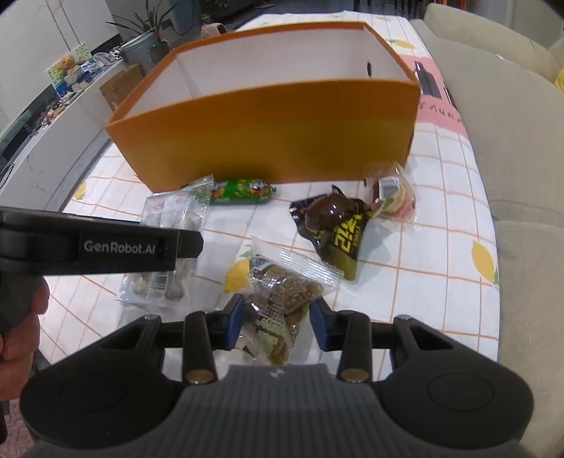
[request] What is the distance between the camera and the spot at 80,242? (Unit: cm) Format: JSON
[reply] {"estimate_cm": 6.8}
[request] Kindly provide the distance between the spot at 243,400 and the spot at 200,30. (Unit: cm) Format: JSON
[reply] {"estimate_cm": 324.7}
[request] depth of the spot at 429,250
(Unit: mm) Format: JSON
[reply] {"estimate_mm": 211}
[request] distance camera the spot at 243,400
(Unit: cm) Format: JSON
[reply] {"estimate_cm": 4.7}
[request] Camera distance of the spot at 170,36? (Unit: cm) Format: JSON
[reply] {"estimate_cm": 187.6}
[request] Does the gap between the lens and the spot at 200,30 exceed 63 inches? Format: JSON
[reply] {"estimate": true}
